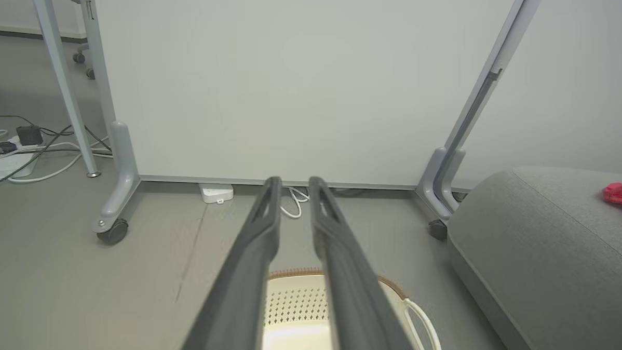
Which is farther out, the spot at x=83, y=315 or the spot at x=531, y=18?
the spot at x=531, y=18
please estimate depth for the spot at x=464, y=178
37.7 inches
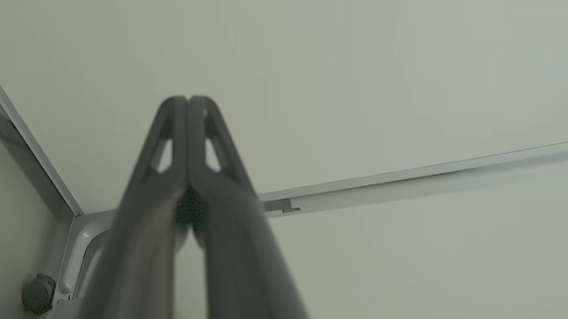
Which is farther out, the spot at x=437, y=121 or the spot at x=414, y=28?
the spot at x=437, y=121
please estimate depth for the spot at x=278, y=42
27.7 inches
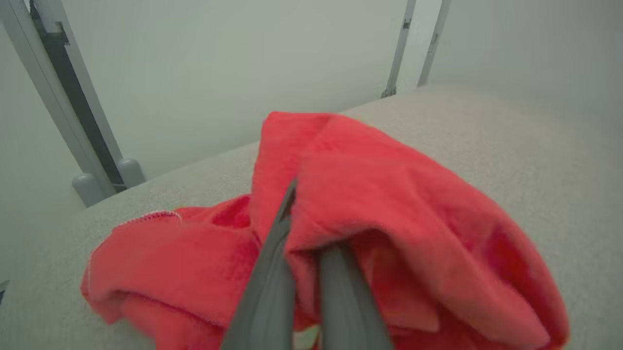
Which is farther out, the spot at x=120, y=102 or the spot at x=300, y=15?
the spot at x=300, y=15
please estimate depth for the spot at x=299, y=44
26.3 inches
